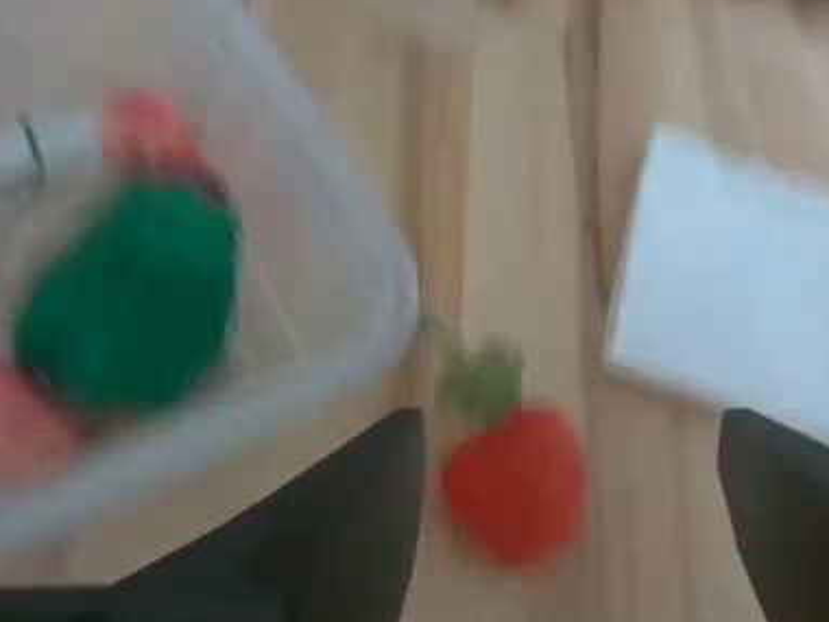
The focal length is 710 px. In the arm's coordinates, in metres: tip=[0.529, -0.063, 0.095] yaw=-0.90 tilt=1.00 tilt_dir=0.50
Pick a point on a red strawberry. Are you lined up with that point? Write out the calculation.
Red strawberry: pixel (513, 470)
Going straight down, the gripper lands at: (455, 587)
Gap right in the picture ≈ 0.012 m
Gap up in the picture ≈ 0.029 m
Picture right, in the arm's axes = (cos(yaw), sin(yaw)) = (cos(-0.90), sin(-0.90)) = (0.622, -0.783)
Picture up, in the arm's axes = (-sin(yaw), cos(yaw)) = (0.783, 0.622)
Move = gap right × picture right + gap up × picture up = 0.012 × (0.622, -0.783) + 0.029 × (0.783, 0.622) = (0.030, 0.009) m
New position = tip + move = (0.529, -0.063) + (0.030, 0.009) = (0.559, -0.054) m
Distance to move = √(0.030² + 0.009²) = 0.031 m
Lined up (within 0.02 m)? 0.031 ≥ 0.02, so no
